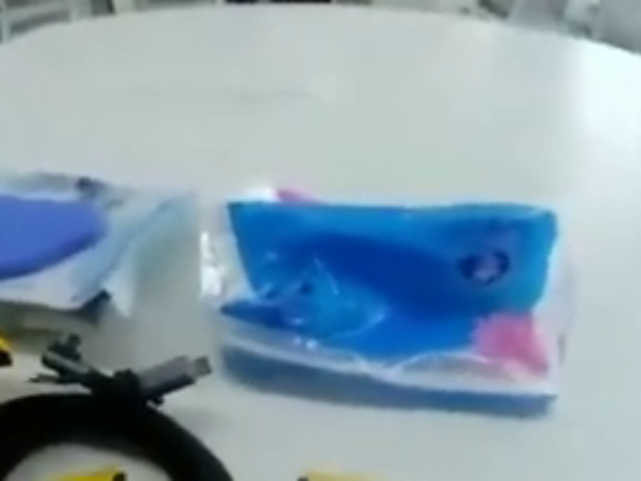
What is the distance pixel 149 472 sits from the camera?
13.4 cm

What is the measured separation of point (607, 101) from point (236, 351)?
54.2 cm

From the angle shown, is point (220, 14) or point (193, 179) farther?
point (220, 14)

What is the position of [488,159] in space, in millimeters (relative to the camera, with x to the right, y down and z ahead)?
(122, -57, 330)

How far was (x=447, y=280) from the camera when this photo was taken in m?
0.184

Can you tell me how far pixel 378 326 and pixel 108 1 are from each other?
384.7 centimetres

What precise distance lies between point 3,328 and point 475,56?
61.5 centimetres

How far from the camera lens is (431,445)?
0.150 meters

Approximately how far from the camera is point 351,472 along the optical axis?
14.1 centimetres

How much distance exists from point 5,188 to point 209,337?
0.622 feet

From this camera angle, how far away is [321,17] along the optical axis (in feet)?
2.584

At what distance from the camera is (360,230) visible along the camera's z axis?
0.186 metres

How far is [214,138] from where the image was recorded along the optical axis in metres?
0.343

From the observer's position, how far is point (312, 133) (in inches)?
13.86

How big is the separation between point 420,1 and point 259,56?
2.639 m

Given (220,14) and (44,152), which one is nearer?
(44,152)

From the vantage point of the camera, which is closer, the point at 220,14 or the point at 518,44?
the point at 518,44

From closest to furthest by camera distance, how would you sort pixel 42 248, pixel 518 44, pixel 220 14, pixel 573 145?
pixel 42 248 < pixel 573 145 < pixel 518 44 < pixel 220 14

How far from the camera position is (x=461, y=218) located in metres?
0.180

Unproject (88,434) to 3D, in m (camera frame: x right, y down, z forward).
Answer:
(-0.075, 0.065, 0.139)

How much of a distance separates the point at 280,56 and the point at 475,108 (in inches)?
9.64

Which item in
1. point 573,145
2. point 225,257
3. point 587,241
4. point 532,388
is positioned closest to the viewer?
point 532,388

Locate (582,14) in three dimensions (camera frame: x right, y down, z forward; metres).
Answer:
(1.446, -1.161, 2.095)
